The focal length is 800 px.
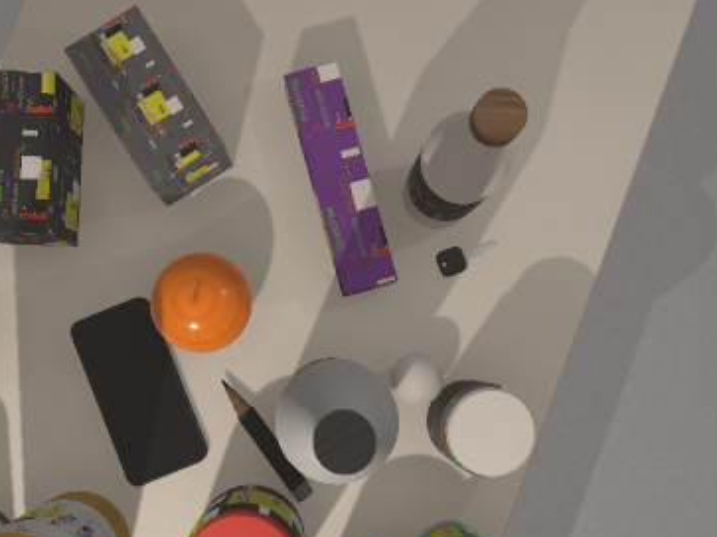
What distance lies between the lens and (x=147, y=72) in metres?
0.61

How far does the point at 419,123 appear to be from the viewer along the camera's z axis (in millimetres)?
701

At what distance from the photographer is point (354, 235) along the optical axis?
2.137ft

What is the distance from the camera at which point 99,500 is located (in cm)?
63.9

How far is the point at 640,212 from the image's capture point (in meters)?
1.55

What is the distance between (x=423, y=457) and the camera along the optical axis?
0.67 metres

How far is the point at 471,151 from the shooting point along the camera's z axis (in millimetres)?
502

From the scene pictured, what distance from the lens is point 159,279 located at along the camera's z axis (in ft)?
2.02

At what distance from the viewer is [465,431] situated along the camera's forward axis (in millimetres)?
578
